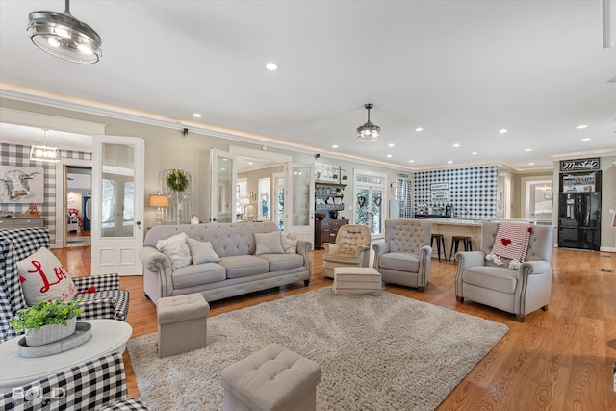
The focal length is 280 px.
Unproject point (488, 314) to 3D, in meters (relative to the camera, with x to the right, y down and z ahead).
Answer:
(2.13, 1.29, 3.28)

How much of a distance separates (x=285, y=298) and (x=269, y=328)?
86 centimetres

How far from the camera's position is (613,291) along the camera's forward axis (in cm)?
417

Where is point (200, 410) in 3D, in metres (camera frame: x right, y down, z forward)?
(-0.65, 1.25, 1.69)

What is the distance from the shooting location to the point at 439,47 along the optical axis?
2.64 meters

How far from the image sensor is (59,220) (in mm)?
7359

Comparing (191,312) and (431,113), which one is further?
(431,113)

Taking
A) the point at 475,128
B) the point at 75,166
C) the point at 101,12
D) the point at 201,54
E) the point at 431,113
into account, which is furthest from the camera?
the point at 75,166

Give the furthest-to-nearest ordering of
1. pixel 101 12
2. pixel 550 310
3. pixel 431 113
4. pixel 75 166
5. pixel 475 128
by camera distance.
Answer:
pixel 75 166, pixel 475 128, pixel 431 113, pixel 550 310, pixel 101 12

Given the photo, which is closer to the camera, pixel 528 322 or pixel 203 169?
pixel 528 322

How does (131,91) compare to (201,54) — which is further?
(131,91)

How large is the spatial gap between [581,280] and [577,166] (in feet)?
17.0

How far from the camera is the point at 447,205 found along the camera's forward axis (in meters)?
10.9

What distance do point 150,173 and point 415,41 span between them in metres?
4.69

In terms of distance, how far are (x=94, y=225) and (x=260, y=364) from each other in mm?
4390

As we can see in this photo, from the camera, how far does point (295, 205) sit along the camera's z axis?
7.14 meters

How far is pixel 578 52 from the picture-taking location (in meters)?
2.68

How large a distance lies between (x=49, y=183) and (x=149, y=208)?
450 centimetres

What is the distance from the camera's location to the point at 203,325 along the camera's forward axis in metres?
2.39

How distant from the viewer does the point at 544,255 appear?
11.1 feet

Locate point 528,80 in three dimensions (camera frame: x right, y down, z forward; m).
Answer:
(2.62, -1.48, 3.29)

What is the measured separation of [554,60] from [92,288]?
4950mm

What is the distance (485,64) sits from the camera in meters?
2.94
